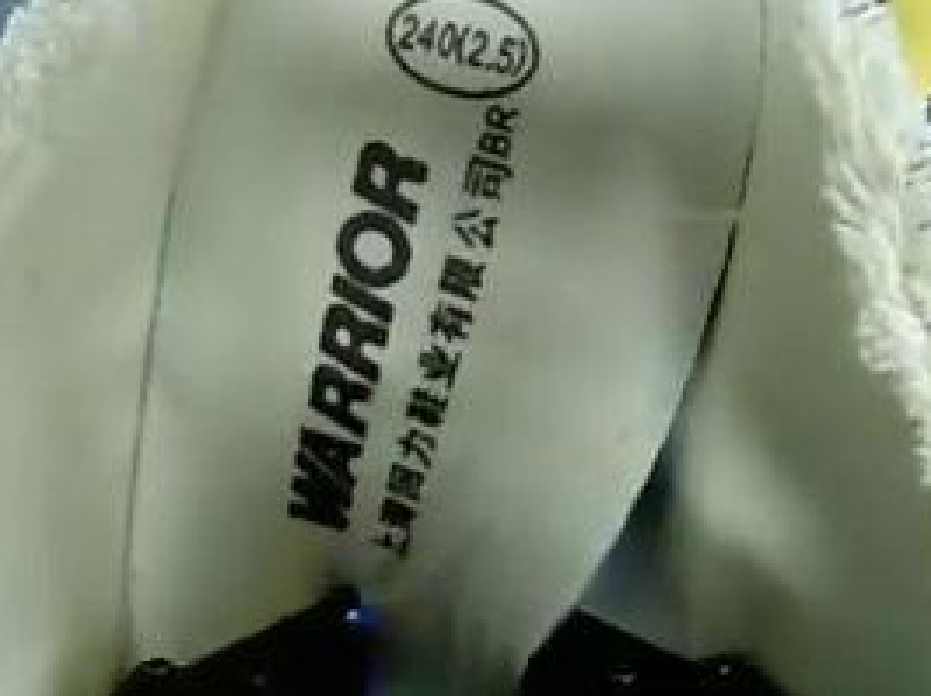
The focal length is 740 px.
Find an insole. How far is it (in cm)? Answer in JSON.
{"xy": [460, 176], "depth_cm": 8.2}
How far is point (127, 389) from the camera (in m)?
0.088
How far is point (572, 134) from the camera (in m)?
0.079
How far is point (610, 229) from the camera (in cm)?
8.1
